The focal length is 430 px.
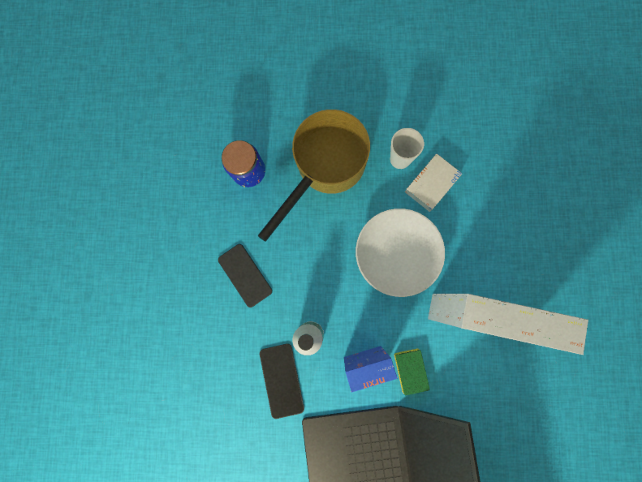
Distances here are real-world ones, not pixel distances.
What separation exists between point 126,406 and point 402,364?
0.629 meters

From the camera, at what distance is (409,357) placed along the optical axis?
0.936 meters

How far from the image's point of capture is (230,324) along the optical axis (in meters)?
0.989

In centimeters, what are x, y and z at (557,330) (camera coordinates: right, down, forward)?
(38.7, 14.7, 70.3)

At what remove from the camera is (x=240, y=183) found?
3.267 ft

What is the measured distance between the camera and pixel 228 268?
997 millimetres

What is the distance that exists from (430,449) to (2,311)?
39.89 inches

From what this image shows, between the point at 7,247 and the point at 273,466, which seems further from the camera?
the point at 7,247

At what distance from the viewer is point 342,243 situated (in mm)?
1002

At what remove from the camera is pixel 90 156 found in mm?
1053

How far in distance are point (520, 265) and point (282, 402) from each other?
622mm

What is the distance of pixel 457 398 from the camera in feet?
3.116

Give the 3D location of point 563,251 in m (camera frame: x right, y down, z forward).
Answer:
(0.556, 0.023, 0.981)

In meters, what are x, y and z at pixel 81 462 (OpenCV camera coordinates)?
(-0.537, 0.498, 0.963)

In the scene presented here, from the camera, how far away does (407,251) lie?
990 mm

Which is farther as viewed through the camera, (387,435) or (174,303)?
(174,303)

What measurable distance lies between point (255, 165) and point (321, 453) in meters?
0.643

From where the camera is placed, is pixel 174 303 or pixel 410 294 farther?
pixel 174 303

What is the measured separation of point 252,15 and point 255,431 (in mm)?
1001

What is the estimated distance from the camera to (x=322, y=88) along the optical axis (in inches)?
41.43

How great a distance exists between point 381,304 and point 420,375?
0.564 ft
